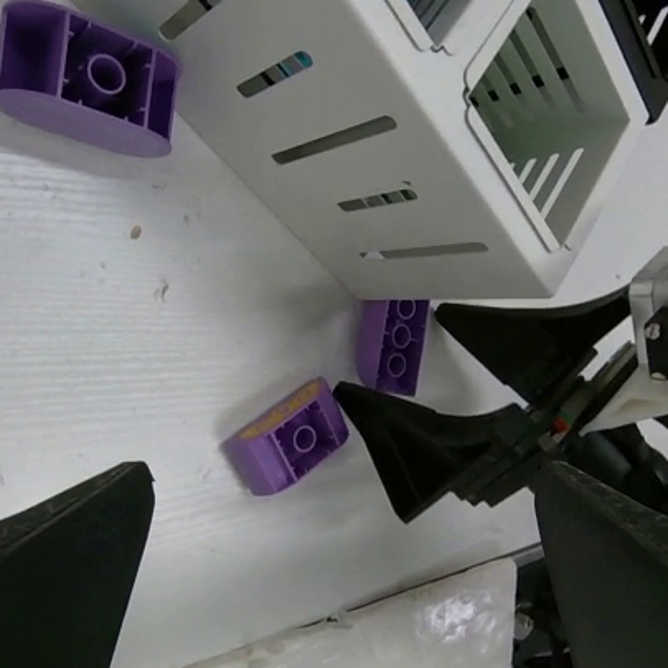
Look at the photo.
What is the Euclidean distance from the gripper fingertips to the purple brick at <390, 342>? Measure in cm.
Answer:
approx. 20.8 centimetres
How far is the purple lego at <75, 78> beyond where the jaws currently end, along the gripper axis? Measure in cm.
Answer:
approx. 15.0 centimetres
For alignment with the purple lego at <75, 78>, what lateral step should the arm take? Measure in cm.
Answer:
left 9.5 centimetres
